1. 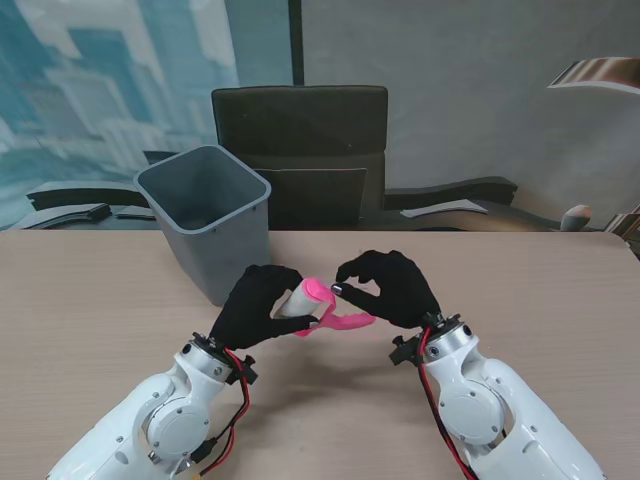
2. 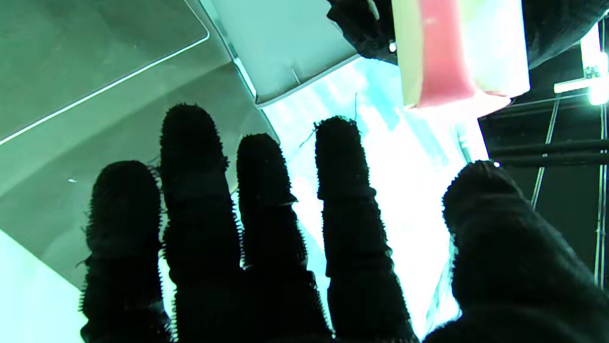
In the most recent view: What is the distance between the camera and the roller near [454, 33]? around 99 millimeters
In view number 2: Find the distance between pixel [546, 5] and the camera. around 134 millimeters
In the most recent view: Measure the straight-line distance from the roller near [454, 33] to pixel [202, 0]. around 528 millimeters
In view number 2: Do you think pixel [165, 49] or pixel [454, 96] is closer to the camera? pixel [454, 96]
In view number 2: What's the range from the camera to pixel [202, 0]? around 525 millimeters
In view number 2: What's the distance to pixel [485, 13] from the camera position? around 102 millimeters
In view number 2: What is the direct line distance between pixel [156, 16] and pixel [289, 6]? around 269 millimeters
